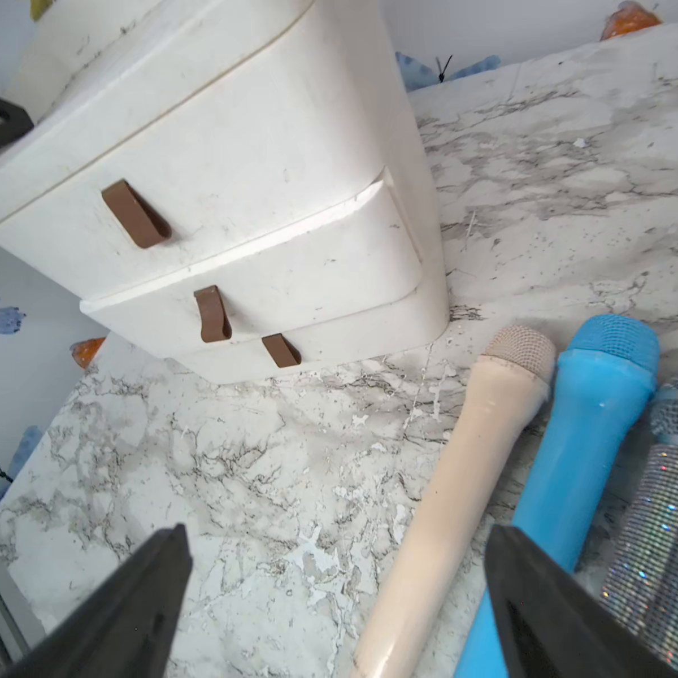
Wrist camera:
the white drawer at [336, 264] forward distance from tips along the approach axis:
17.6 cm
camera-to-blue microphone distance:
20.8 cm
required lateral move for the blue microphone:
right
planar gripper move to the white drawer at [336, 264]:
0.5 cm to the right and 1.7 cm up
